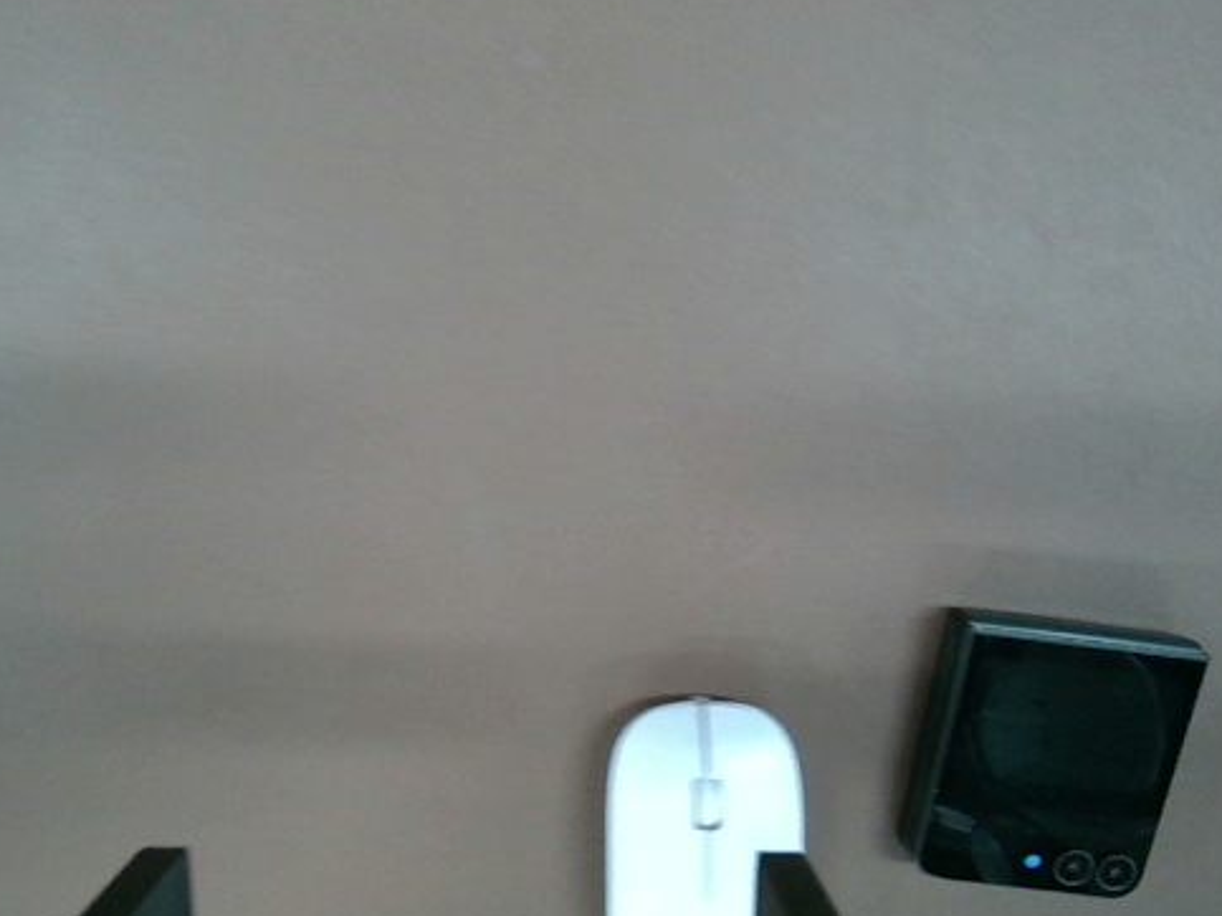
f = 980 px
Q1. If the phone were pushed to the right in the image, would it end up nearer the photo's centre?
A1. no

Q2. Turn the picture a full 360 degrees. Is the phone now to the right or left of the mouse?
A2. right

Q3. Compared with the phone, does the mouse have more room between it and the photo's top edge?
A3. yes

